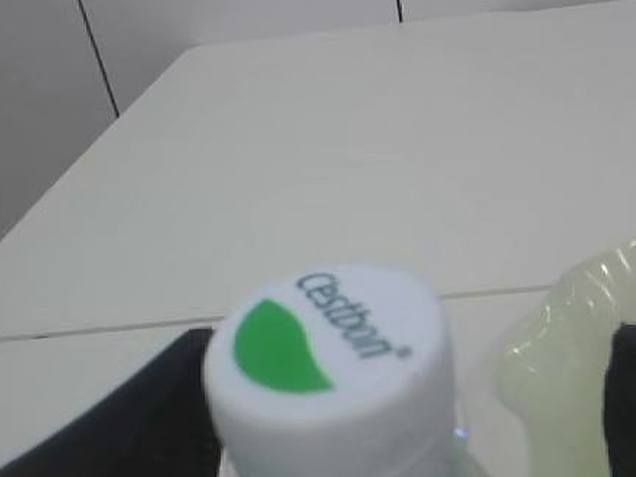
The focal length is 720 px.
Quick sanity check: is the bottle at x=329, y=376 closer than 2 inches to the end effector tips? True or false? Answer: true
